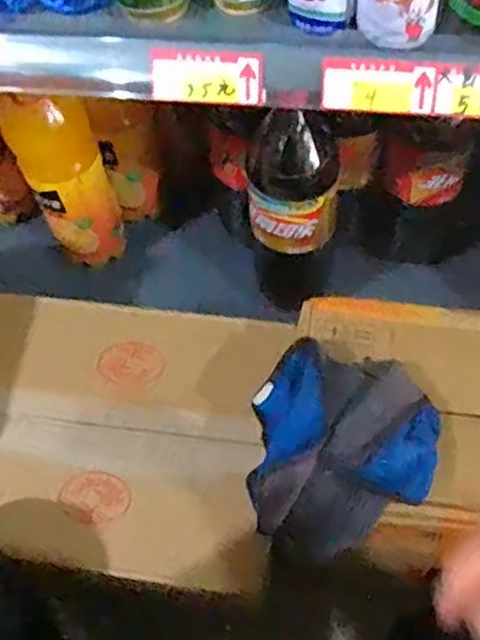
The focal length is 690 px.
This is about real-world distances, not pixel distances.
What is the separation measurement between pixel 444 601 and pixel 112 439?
0.52 m

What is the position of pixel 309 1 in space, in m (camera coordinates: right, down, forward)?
(0.053, -0.236, 0.511)

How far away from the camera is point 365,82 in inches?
20.99

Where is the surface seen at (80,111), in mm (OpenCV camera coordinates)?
(-179, -237, 807)

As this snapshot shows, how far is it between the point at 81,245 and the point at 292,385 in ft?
1.37

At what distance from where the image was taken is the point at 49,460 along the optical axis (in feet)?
2.42

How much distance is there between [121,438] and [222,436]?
107mm

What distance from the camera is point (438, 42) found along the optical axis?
0.52 metres

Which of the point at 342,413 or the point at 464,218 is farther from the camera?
the point at 464,218

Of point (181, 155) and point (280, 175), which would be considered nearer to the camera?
point (280, 175)

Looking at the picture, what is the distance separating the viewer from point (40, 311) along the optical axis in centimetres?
82.1

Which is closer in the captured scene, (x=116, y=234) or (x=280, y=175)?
(x=280, y=175)

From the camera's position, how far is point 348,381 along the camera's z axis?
632 mm

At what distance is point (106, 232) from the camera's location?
954mm

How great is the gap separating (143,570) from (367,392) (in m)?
0.29

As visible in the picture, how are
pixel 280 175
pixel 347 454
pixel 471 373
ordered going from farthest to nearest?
1. pixel 280 175
2. pixel 471 373
3. pixel 347 454

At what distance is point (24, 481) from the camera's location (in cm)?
73.2

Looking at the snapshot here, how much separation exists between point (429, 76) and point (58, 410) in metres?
0.50

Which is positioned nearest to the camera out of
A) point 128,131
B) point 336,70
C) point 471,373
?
point 336,70

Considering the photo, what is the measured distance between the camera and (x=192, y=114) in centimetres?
94.3

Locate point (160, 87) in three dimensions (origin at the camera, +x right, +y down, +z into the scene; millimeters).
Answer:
(-62, -185, 561)

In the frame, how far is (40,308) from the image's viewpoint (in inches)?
32.38

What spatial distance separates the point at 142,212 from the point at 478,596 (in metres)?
0.80
